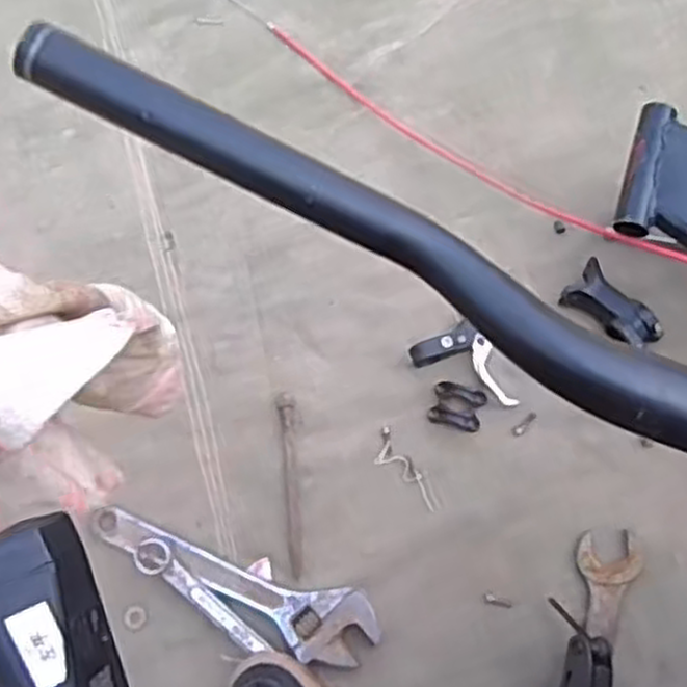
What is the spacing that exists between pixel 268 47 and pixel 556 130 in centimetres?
32.9

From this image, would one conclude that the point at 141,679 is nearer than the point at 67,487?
No

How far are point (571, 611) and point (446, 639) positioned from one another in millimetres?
114

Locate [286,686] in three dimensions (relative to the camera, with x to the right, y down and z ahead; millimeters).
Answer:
(-46, 292, 713)

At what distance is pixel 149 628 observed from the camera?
0.79 meters

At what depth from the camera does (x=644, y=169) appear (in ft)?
2.26

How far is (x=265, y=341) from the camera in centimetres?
83.2

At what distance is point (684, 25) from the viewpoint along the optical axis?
2.817ft

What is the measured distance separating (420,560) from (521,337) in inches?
19.10

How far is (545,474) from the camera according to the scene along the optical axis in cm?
73.3

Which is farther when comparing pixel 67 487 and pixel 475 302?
pixel 67 487

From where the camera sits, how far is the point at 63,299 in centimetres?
36.2

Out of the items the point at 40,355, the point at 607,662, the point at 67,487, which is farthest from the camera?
the point at 607,662

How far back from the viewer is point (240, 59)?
923 mm

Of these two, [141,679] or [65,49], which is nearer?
[65,49]

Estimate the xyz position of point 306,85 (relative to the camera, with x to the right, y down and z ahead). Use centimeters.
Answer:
(-3.7, -28.1, 90.5)

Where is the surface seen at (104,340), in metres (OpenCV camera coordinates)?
(-0.081, -0.001, 0.297)

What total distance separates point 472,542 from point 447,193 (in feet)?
1.18

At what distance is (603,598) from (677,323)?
27.3 centimetres

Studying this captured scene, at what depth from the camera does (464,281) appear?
0.30 meters

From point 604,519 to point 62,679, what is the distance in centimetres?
56.8

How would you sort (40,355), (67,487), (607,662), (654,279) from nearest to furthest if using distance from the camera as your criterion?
(40,355) < (67,487) < (607,662) < (654,279)

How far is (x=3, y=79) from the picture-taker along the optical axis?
0.94m
